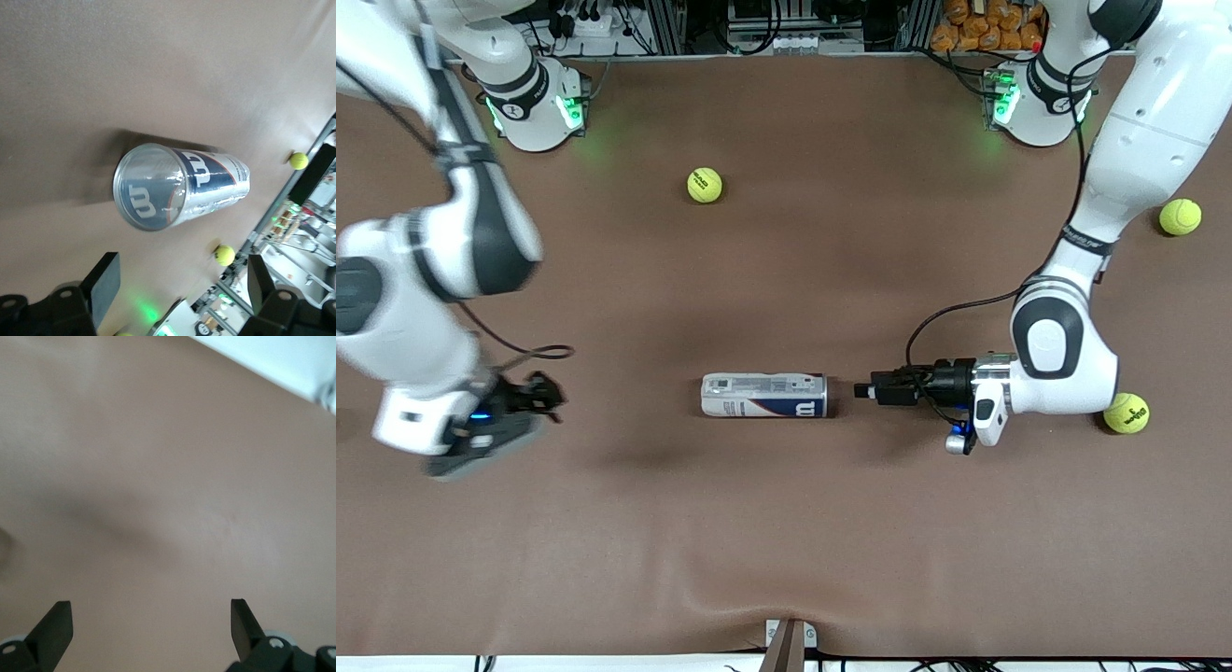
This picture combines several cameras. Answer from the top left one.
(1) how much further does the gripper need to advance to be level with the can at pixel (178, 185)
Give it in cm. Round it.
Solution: Approximately 9 cm.
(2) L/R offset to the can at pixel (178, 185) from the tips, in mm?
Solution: Just about 11 mm left.
